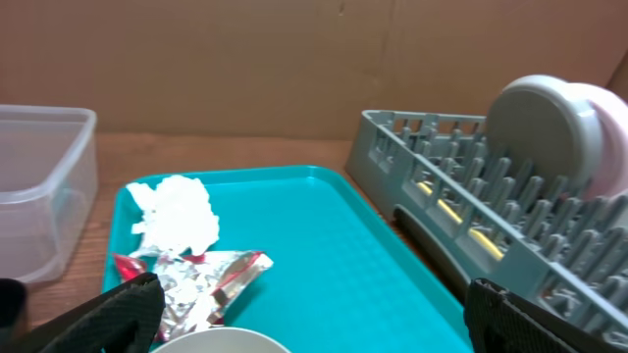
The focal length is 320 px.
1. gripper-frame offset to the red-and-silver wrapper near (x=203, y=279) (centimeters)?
Left: 9.3 cm, down: 12.1 cm, forward: 12.9 cm.
